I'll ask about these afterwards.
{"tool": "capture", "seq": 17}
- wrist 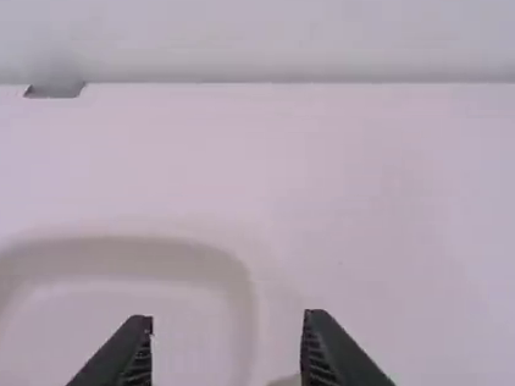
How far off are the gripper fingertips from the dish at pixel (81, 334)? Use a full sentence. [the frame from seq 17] From the fingertips, the distance to the dish at pixel (81, 334) comes to 24.4 cm.
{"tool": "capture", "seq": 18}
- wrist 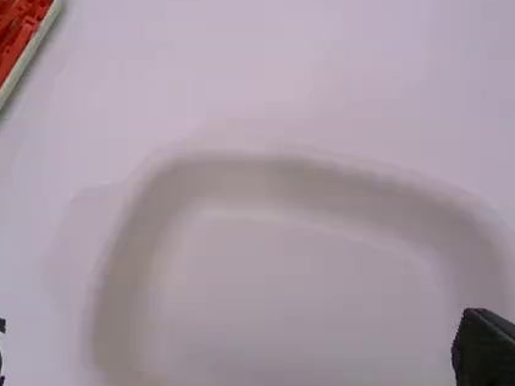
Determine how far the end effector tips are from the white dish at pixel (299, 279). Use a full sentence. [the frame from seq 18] Measured at the fingertips, my distance to the white dish at pixel (299, 279) is 16.3 cm.
